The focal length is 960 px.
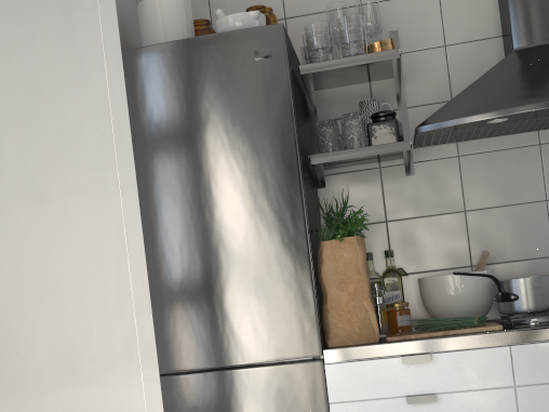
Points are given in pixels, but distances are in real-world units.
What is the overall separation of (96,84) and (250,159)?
5.92ft

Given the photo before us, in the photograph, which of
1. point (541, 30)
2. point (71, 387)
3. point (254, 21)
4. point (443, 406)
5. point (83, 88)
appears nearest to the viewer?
point (71, 387)

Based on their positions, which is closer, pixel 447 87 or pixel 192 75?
pixel 192 75

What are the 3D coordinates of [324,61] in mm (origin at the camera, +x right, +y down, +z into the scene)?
(153, -450, 3099)

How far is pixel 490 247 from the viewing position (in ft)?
11.2

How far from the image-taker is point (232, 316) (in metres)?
2.81

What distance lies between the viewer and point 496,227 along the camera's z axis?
11.2 feet

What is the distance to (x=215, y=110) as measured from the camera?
287cm

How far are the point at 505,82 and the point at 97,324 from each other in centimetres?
240

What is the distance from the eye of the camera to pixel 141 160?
2895 mm

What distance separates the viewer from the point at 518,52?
324 cm

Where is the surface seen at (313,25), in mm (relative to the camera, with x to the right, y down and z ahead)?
(120, -569, 3148)

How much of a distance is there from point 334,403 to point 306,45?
1.20 m

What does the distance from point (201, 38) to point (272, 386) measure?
3.44 feet

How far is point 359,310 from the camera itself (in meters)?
2.87

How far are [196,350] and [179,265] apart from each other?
0.26 metres

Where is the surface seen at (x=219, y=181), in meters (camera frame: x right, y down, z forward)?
(-0.16, -0.07, 2.85)

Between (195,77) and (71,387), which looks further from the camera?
(195,77)

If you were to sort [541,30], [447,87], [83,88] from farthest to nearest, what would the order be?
1. [447,87]
2. [541,30]
3. [83,88]

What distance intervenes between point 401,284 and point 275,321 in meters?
0.66

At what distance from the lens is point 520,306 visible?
3044 millimetres

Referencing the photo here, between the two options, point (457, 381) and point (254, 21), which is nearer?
point (457, 381)

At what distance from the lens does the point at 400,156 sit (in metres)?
3.39
